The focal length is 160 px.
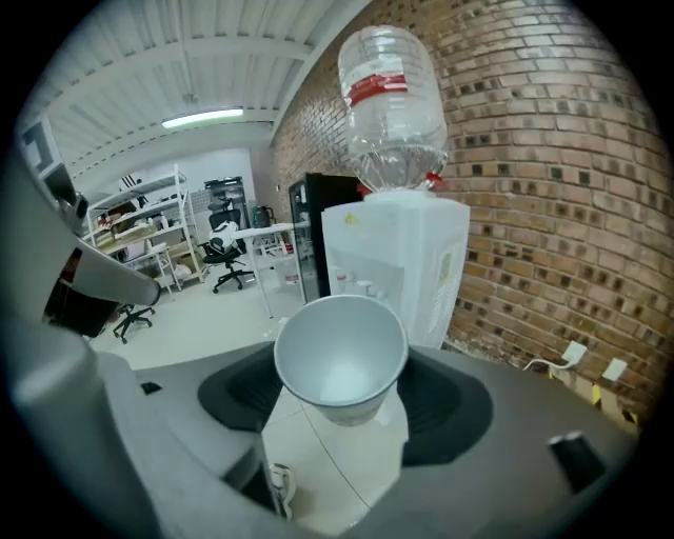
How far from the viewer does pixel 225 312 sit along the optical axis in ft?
4.409

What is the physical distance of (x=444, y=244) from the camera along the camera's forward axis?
0.261 meters

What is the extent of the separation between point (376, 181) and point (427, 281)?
0.247 meters

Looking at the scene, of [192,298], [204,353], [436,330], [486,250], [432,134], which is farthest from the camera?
[192,298]

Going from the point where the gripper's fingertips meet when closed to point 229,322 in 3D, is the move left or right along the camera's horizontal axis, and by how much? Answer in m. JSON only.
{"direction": "left", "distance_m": 0.959}

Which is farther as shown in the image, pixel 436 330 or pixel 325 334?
pixel 436 330

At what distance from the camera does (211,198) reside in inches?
111.61

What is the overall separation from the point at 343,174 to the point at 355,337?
1.256 m

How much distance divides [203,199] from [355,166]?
403.7cm

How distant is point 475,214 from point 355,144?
543 millimetres

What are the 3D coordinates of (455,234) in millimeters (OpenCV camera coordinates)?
(244, -68, 284)

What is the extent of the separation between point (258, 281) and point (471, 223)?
1345 mm

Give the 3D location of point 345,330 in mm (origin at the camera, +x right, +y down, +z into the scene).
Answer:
(5, 43, 104)

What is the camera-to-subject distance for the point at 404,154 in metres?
0.258

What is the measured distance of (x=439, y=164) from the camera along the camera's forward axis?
0.860 feet

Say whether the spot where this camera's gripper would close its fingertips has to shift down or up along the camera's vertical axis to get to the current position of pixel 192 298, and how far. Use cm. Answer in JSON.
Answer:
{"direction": "down", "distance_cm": 36.1}

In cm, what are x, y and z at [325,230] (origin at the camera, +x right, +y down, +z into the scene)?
(-3.3, -9.8, 41.1)

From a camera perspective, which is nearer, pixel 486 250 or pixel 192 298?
pixel 486 250

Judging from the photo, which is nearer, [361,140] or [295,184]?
[361,140]

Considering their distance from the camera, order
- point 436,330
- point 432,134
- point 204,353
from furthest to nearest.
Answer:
1. point 204,353
2. point 436,330
3. point 432,134

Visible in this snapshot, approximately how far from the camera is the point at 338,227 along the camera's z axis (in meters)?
0.357

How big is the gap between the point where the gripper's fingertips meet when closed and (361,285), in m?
0.221

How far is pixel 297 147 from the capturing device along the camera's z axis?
1643 millimetres

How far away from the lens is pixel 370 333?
0.099 m

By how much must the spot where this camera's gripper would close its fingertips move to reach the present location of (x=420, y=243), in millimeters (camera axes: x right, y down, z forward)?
(126, -87, 106)

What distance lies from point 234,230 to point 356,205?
200.7 centimetres

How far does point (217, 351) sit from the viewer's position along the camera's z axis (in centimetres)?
89.2
